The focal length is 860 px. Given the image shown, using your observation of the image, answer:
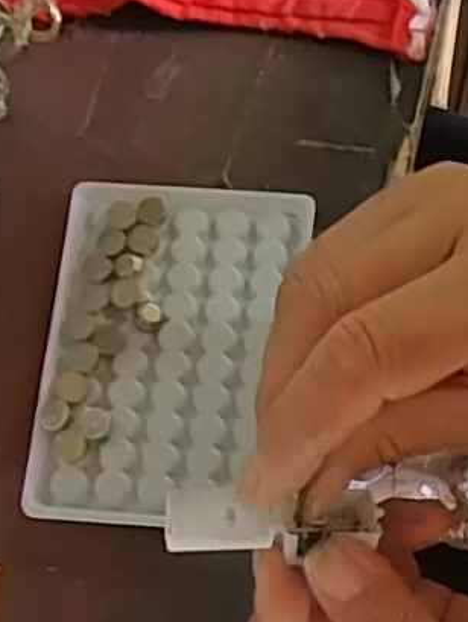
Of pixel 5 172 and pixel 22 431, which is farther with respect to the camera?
pixel 5 172

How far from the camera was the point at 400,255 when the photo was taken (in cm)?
19.3

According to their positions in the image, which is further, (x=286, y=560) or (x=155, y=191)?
(x=155, y=191)

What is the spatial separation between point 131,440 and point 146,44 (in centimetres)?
16.7

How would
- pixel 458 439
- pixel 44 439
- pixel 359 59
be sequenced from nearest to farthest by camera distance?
pixel 458 439
pixel 44 439
pixel 359 59

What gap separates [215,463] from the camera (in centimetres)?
30.8

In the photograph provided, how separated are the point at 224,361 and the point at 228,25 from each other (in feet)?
0.474

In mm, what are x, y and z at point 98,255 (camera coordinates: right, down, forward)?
(-50, -20, 337)

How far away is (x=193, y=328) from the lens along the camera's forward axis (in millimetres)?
328

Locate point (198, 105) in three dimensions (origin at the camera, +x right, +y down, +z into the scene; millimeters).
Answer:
(-13, -81, 363)

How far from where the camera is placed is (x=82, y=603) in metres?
0.302

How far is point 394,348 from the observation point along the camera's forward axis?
0.180 meters

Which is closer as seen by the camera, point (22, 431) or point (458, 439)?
point (458, 439)

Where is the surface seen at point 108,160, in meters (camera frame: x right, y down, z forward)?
(-0.049, -0.059, 0.359)

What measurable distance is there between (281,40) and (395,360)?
22.4cm

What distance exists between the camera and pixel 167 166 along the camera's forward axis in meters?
0.353

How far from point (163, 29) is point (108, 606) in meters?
0.232

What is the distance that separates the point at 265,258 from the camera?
13.07 inches

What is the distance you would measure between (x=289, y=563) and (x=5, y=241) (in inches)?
7.61

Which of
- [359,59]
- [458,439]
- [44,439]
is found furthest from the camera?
[359,59]

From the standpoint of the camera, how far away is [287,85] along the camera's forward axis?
0.360 metres

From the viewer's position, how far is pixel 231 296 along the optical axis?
0.330m

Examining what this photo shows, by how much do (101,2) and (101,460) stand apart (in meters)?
0.187
